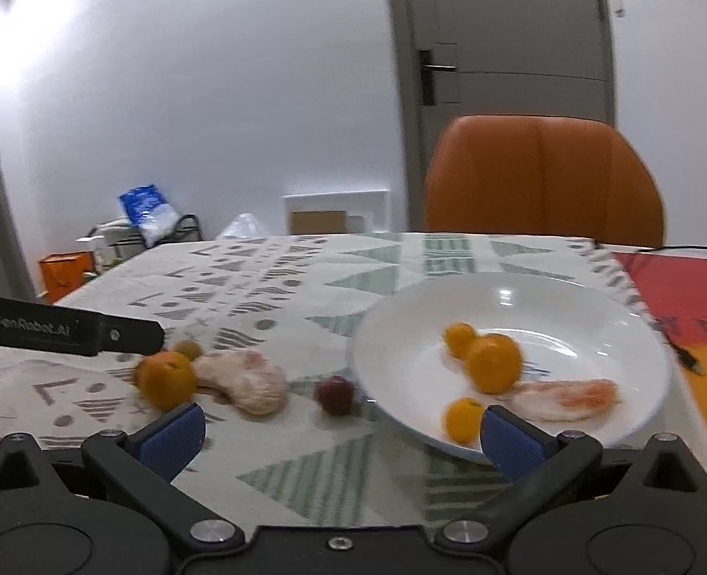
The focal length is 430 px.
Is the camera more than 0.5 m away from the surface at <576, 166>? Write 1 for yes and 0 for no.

1

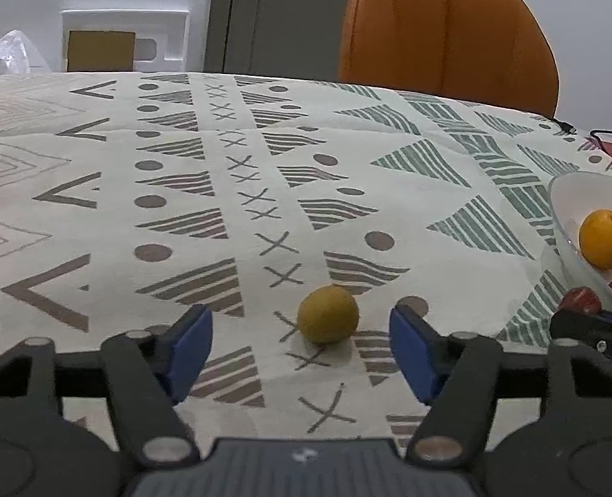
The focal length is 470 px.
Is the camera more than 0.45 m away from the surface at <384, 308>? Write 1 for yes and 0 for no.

0

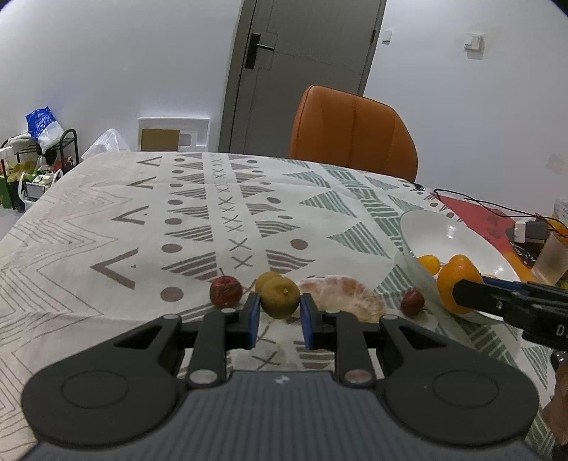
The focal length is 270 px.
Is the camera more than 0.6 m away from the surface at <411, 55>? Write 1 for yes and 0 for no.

1

